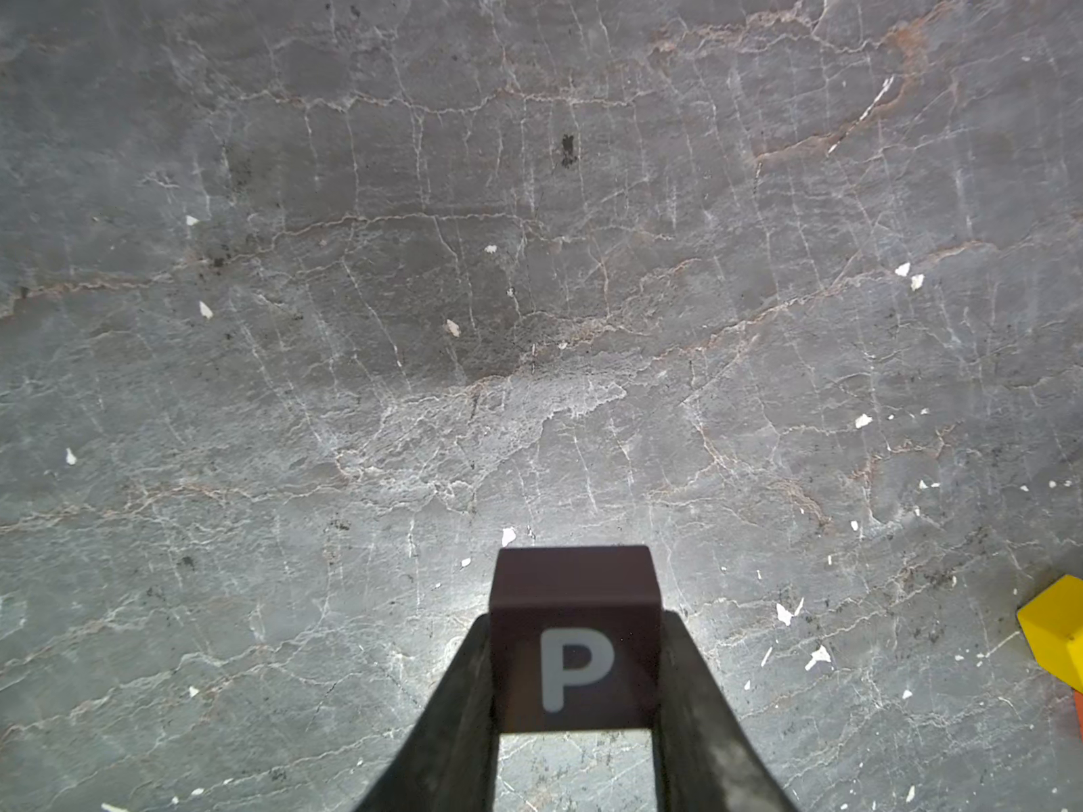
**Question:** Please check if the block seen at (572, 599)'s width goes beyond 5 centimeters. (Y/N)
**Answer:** N.

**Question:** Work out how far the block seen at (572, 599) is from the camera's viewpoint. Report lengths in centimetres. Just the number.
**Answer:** 7.8

